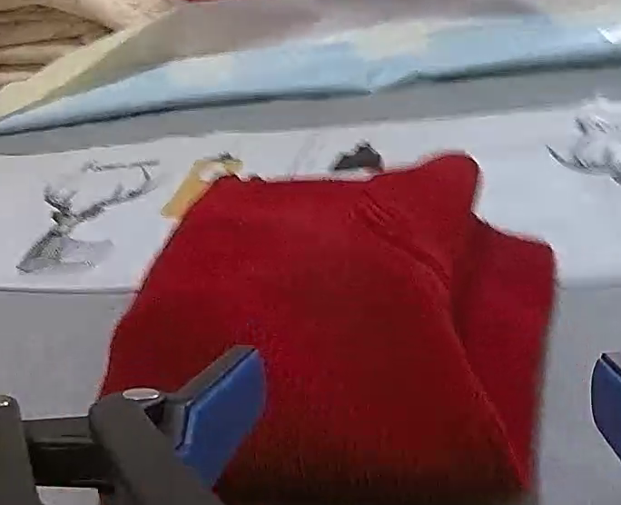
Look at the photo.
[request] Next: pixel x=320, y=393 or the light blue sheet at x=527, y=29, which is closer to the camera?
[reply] pixel x=320, y=393
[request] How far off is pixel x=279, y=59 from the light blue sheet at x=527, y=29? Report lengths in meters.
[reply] 0.365
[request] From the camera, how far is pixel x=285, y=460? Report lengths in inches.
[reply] 13.2
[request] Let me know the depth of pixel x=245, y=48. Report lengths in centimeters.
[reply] 103.8
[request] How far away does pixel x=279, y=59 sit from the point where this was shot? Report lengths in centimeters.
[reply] 98.6
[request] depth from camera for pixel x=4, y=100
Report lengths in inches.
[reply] 44.3
